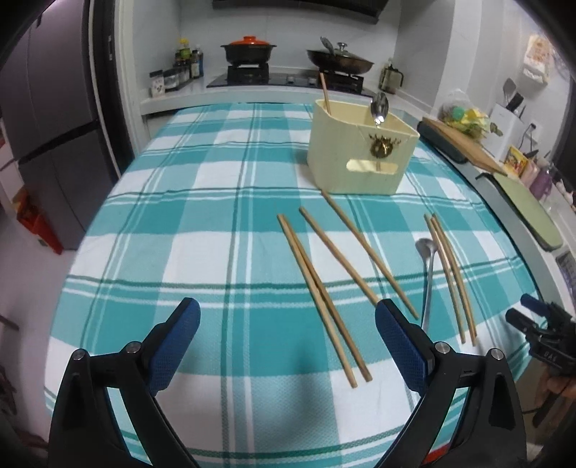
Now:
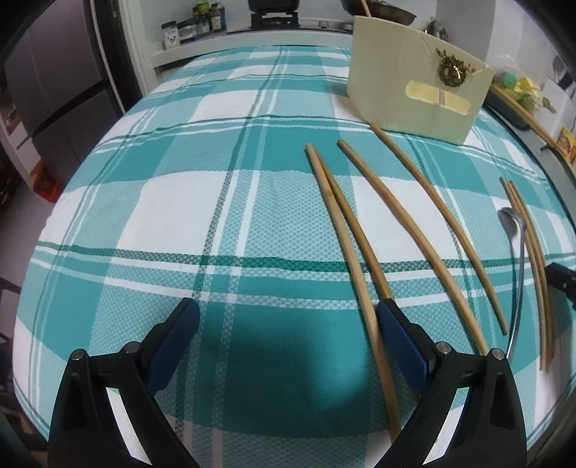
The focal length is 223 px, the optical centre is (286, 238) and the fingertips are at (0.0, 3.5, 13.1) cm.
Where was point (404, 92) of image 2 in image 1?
[345, 167]
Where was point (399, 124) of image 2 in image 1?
[343, 188]
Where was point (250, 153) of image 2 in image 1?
[244, 219]
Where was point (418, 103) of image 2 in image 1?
[356, 174]
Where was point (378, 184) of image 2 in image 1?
[324, 237]
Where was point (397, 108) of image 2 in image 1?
[341, 179]
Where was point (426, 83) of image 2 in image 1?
[361, 159]
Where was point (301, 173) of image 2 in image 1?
[277, 233]
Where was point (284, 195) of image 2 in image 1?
[268, 247]
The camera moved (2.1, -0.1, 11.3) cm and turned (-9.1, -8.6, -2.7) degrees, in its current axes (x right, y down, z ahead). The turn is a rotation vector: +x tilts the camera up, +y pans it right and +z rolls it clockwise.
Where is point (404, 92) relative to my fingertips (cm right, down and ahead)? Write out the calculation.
In image 1: (345, 167)
Lens distortion: too large to triangulate
Depth by eye ≈ 16.4 cm
Right of the camera ≈ 11.8 cm
Down from the camera ≈ -14.6 cm
Offset = (right, down, depth) - fingertips = (11.8, -14.6, 16.4) - (0.0, 3.5, 13.1) = (11.8, -18.1, 3.3) cm
If I closed now, would that point be between the fingertips? no
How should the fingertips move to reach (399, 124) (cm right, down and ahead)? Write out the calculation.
In image 1: (343, 188)
Lens distortion: too large to triangulate
Depth by eye ≈ 19.8 cm
Right of the camera ≈ 12.4 cm
Down from the camera ≈ -12.5 cm
Offset = (right, down, depth) - fingertips = (12.4, -12.5, 19.8) - (0.0, 3.5, 13.1) = (12.4, -16.0, 6.7) cm
If I closed now, would that point be between the fingertips? no
